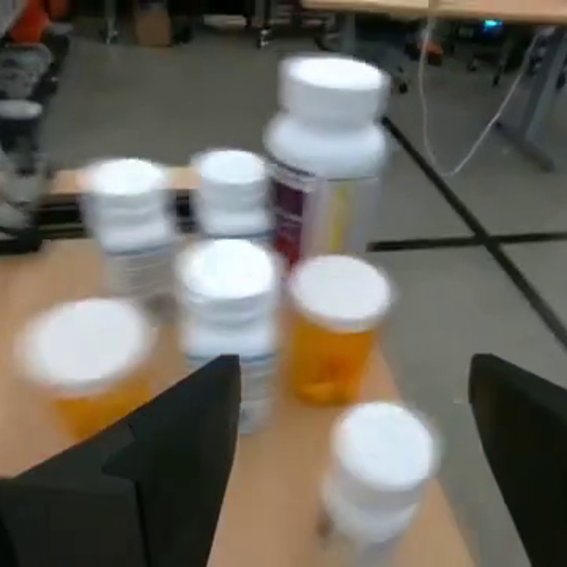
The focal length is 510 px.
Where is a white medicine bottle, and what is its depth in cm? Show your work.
Location: (230, 196)
Edges: (192, 196), (268, 196)
Size in pixels = 268 - 192 = 76 px
Physical size ≈ 3.9 cm
Distance = focal length · physical size / size in pixels = 510 · 3.9 / 76 = 26.2 cm
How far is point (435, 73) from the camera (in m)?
3.79
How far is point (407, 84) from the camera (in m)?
3.46
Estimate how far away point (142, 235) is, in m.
0.25
